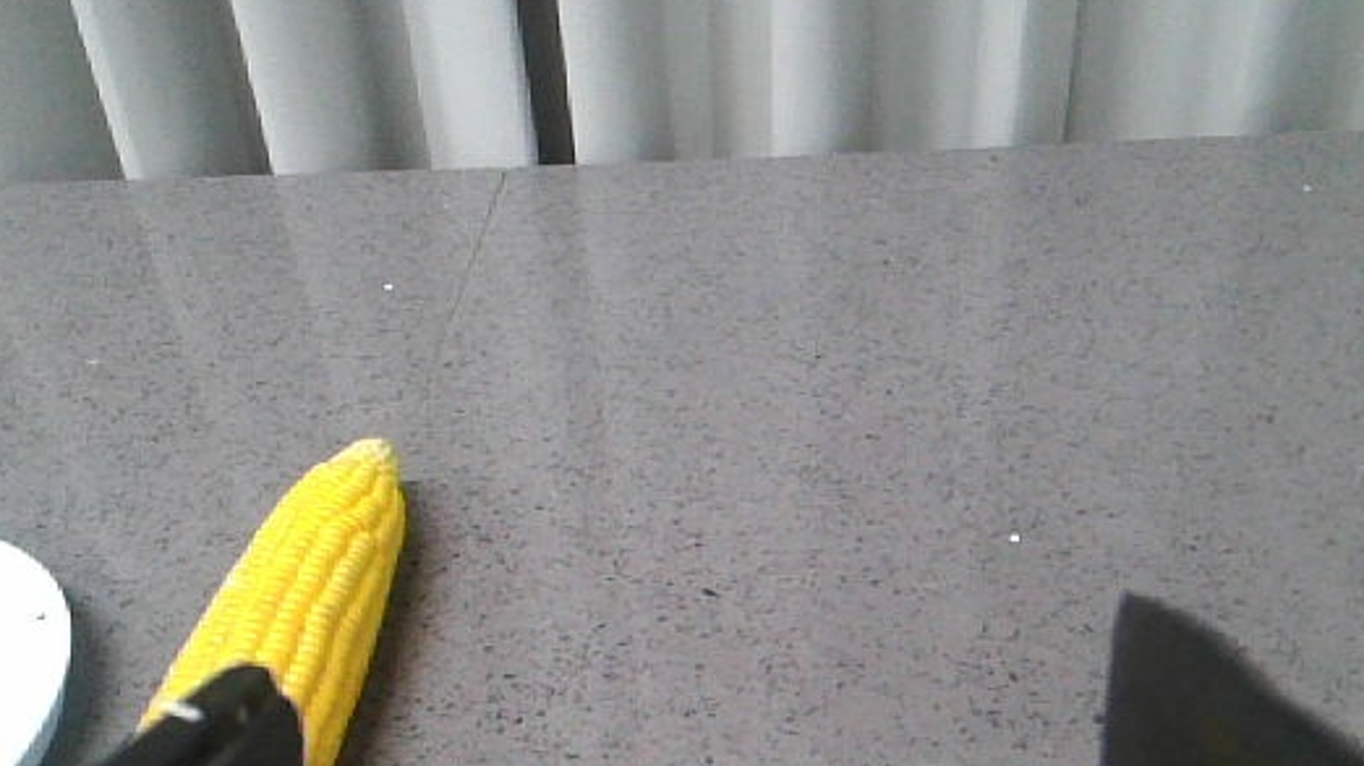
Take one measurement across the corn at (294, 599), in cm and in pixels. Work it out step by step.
Real size ≈ 4.8 cm
Edge pixels: (232, 566), (375, 643)
Size in the image = √((375 - 232)² + (643 - 566)²) = 162 px
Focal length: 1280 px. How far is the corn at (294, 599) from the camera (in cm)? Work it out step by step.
Distance = focal length × real size / size in the image = 1280 × 4.8 / 162 = 37.9 cm
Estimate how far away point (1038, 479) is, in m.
0.472
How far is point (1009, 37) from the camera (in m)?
0.690
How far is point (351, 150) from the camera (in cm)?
76.4
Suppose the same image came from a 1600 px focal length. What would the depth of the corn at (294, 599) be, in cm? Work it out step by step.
Distance = focal length × real size / size in the image = 1600 × 4.8 / 162 = 47.4 cm
